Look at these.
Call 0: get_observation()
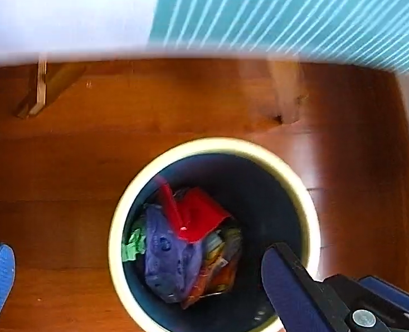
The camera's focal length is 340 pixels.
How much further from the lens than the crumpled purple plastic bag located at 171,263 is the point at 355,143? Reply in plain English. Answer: The depth of the point at 355,143 exceeds that of the crumpled purple plastic bag located at 171,263 by 25.6 centimeters.
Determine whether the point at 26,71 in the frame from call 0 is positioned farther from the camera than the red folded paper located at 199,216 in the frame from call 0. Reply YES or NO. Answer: YES
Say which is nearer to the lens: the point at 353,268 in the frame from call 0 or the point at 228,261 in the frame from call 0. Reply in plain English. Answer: Of the two, the point at 353,268 in the frame from call 0 and the point at 228,261 in the frame from call 0, the one nearest the camera is the point at 228,261 in the frame from call 0.
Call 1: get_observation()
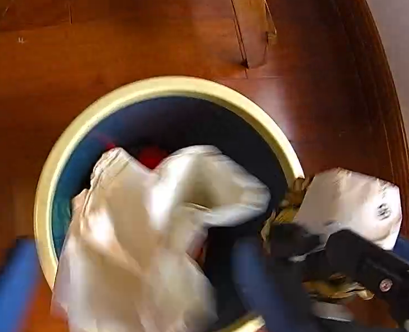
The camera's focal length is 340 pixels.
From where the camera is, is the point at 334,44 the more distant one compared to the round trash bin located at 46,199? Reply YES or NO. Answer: YES
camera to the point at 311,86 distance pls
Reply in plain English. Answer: From the lens, the point at 311,86 is about 63.6 centimeters away.
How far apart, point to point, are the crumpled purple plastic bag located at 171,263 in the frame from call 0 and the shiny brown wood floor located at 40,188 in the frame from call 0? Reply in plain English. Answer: The straight-line distance between the crumpled purple plastic bag located at 171,263 in the frame from call 0 and the shiny brown wood floor located at 40,188 in the frame from call 0 is 26.3 centimeters.
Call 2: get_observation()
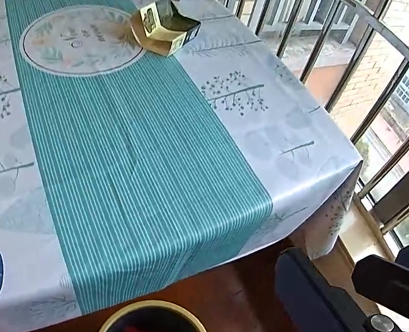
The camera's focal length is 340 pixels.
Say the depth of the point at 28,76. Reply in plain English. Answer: The camera's distance to the point at 28,76 comes out to 42.2 centimeters.
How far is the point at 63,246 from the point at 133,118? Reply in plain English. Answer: The point at 133,118 lies at a distance from the point at 63,246 of about 18.5 centimeters.
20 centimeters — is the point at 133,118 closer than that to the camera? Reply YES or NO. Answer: NO
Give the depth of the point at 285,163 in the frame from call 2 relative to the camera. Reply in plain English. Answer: The camera sees the point at 285,163 in the frame from call 2 at a depth of 43.3 centimeters.
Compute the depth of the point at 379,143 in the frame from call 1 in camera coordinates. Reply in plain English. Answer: The point at 379,143 in the frame from call 1 sits 67.1 centimeters from the camera.
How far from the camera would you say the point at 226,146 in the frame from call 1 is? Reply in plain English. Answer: The z-distance from the camera to the point at 226,146 in the frame from call 1 is 37.4 centimeters.
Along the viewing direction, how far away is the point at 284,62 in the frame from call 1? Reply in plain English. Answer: As far as I can tell, the point at 284,62 in the frame from call 1 is 61.8 centimeters from the camera.
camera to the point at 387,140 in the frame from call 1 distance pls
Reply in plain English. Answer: The estimated depth of the point at 387,140 in the frame from call 1 from the camera is 65.6 centimeters.
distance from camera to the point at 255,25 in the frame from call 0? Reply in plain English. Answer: The point at 255,25 in the frame from call 0 is at a depth of 7.8 centimeters.
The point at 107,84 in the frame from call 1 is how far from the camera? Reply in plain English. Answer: The camera is separated from the point at 107,84 in the frame from call 1 by 49.5 centimeters.
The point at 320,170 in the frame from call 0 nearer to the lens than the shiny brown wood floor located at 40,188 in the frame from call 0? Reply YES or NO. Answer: NO
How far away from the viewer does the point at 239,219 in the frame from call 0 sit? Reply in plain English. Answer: The picture puts the point at 239,219 in the frame from call 0 at a depth of 53.6 centimeters.
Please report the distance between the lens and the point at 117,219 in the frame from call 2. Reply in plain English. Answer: From where the picture was taken, the point at 117,219 in the frame from call 2 is about 33.4 centimeters away.
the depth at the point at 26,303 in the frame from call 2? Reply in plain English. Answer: The camera sees the point at 26,303 in the frame from call 2 at a depth of 27.1 centimeters.
